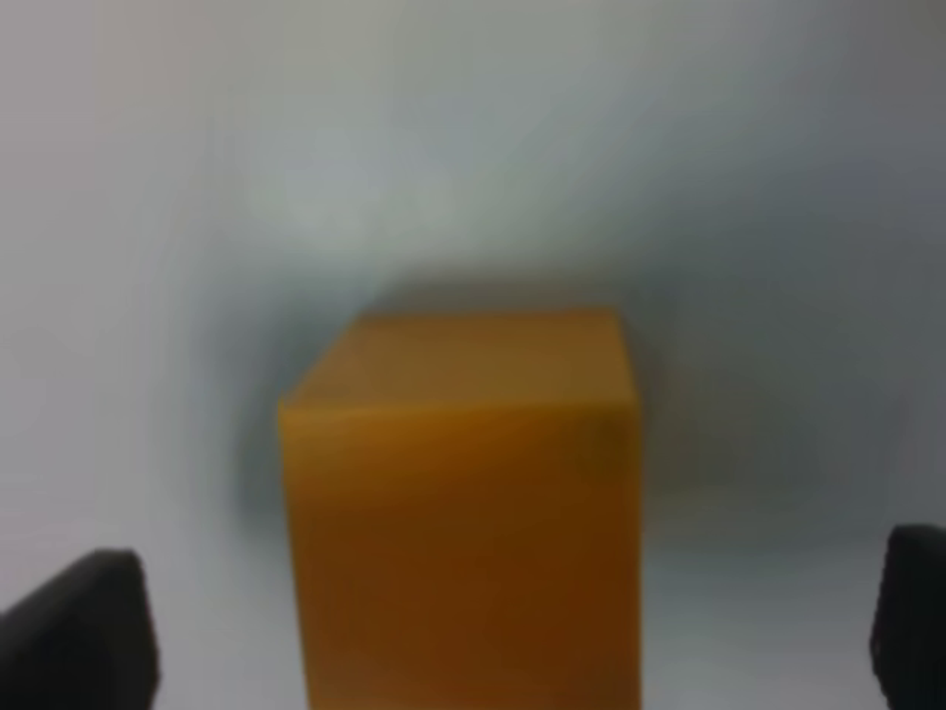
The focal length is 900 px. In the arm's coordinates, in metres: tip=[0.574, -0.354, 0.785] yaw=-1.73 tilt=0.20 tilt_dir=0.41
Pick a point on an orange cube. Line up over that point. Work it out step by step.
Orange cube: at (466, 505)
Going straight down, the gripper lands at: (494, 580)
Error right in the image ≈ -0.003 m
Error up in the image ≈ 0.019 m
Image right, in the arm's axes = (cos(yaw), sin(yaw)) = (cos(-1.73), sin(-1.73)) = (-0.159, -0.987)
Image up, in the arm's axes = (-sin(yaw), cos(yaw)) = (0.987, -0.159)
Move = error right × image right + error up × image up = -0.003 × (-0.159, -0.987) + 0.019 × (0.987, -0.159) = (0.019, 0.000) m
Goal = tip + move = (0.574, -0.354) + (0.019, 0.000) = (0.593, -0.354) m
Distance to move = √(0.019² + 0.000²) = 0.019 m
Lined up before moving (within 0.02 m)? 0.019 < 0.02, so yes
